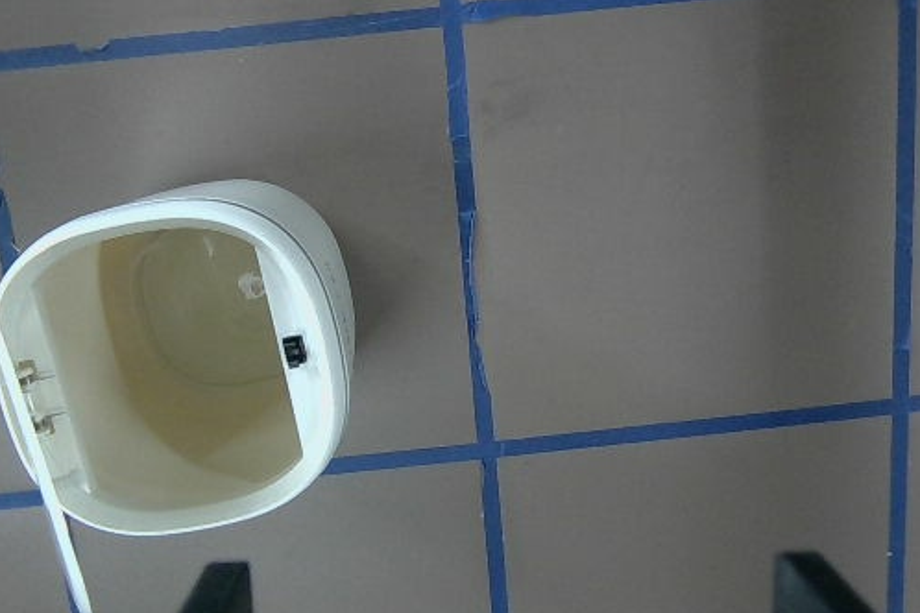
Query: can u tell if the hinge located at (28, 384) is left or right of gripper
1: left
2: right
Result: 1
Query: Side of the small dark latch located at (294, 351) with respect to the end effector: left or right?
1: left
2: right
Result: 1
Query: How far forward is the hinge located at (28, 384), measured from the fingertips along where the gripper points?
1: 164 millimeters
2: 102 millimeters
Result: 1
